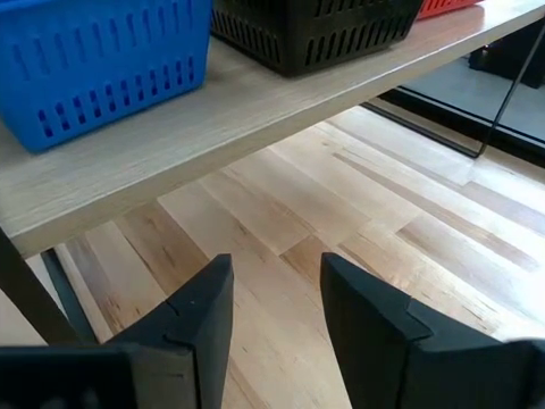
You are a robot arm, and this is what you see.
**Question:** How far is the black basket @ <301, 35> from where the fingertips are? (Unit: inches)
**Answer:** Around 4.7 inches.

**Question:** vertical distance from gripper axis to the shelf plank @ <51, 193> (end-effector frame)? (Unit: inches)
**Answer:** Up by 0.5 inches.

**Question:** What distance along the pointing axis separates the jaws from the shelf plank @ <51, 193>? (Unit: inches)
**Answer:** Around 1.3 inches.

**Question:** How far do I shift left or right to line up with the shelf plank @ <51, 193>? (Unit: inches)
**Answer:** Left by 3.3 inches.

